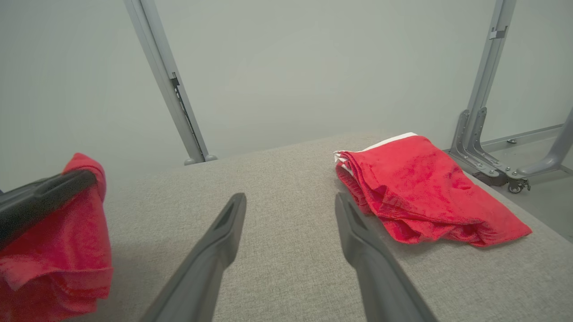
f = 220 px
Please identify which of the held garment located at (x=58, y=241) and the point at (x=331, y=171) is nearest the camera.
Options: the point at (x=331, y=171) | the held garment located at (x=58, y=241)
the held garment located at (x=58, y=241)
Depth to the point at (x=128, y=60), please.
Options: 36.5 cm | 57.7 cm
57.7 cm
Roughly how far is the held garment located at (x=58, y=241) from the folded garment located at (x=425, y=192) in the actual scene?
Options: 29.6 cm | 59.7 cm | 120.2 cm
29.6 cm
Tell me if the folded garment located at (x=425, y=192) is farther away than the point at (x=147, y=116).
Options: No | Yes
No
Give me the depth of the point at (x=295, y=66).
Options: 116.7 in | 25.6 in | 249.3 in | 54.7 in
25.6 in
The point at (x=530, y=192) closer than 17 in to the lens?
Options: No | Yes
No
